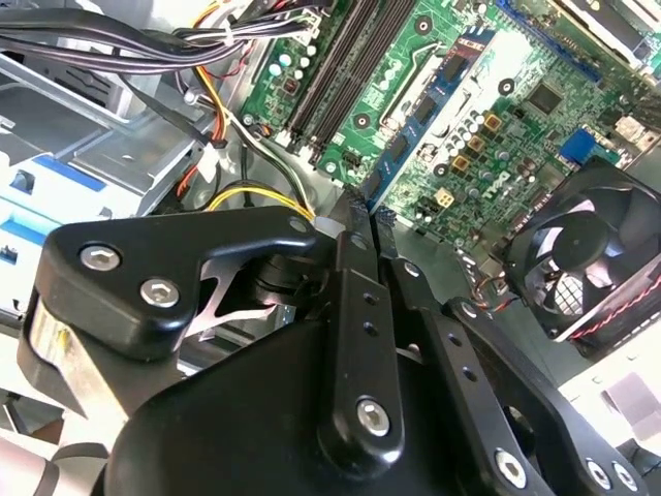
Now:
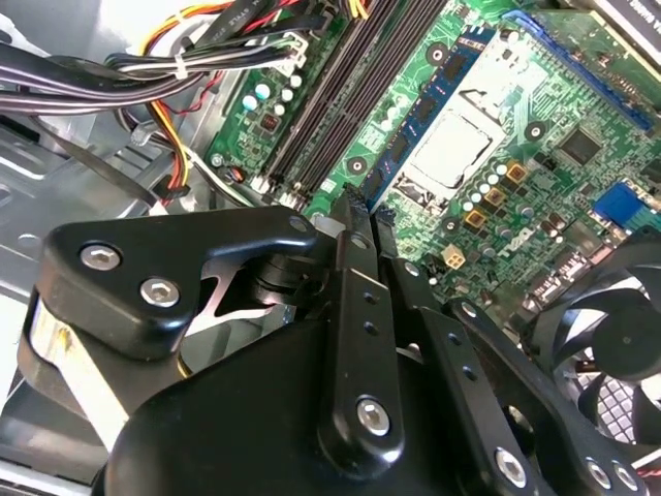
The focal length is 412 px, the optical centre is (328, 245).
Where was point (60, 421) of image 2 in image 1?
hidden
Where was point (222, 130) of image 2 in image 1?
[252, 95]
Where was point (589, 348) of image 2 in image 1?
[551, 258]
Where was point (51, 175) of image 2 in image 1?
[134, 119]
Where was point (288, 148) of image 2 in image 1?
[306, 106]
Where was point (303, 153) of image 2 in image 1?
[317, 111]
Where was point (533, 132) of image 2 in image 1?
[505, 88]
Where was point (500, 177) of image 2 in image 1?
[479, 126]
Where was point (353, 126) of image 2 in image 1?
[357, 87]
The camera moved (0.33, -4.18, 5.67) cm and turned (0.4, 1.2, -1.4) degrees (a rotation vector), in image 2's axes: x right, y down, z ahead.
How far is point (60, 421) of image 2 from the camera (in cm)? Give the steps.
Same point in image 1: hidden, so can't triangulate
Depth by eye ≈ 19.0 cm
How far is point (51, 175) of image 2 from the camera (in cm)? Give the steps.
Same point in image 1: (134, 119)
Lens distortion: small
Without the rotation = (134, 119) rotated by (-0.4, -1.2, 1.4) degrees = (127, 116)
Shift in x = 127 - 51 = 76 px
Pixels from centre = 127 - 328 = -201 px
Depth = (focal length * move right - pixels from centre * move ahead) / shift = (412 * 0.33 - (-201) * 5.67) / 76 = (135.96 - (-1139.67)) / 76 = 1275.63 / 76 = 16.8 cm
